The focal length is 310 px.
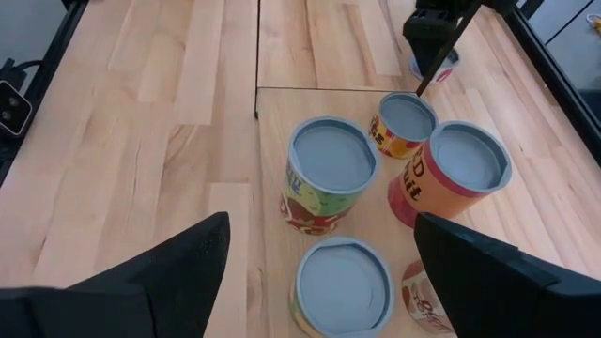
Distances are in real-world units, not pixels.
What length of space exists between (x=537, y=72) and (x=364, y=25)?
0.301 metres

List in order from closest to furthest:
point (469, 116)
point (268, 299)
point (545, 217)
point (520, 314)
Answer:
point (520, 314) → point (268, 299) → point (545, 217) → point (469, 116)

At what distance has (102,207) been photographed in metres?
0.298

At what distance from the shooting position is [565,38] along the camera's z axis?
2.176 metres

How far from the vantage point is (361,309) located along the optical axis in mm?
193

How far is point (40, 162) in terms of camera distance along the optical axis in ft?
1.023

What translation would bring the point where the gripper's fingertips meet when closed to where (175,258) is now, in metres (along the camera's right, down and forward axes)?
(-0.038, 0.001, -0.040)

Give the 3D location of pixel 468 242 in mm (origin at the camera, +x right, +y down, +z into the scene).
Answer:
(45, 19, 81)

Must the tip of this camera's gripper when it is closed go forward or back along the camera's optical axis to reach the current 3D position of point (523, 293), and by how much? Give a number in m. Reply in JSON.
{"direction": "back", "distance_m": 0.045}

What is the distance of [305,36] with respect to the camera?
47.3 centimetres

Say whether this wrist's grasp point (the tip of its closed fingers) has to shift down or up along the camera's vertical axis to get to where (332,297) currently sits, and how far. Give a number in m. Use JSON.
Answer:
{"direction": "down", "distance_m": 0.061}

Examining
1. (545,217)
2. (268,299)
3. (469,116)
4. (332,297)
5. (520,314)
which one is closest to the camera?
(520,314)

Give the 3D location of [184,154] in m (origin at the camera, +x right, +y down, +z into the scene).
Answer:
(-0.126, -0.018, 0.340)

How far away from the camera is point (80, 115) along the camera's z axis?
0.346 m

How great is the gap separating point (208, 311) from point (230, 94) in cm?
34.1

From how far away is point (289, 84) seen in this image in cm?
41.6

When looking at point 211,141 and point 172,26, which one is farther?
point 172,26

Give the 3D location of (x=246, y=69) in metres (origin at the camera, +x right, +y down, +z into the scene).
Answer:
(-0.071, -0.138, 0.418)

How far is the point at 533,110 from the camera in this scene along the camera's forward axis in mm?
458

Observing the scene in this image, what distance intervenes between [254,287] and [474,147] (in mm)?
224

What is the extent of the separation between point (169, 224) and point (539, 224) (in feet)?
1.362

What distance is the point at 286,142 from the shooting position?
312 millimetres

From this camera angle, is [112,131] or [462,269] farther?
[112,131]

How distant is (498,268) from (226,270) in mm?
252

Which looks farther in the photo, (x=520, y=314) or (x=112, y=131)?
(x=112, y=131)

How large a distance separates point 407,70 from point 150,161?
14.98 inches

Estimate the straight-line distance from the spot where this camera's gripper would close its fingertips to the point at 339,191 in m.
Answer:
0.090
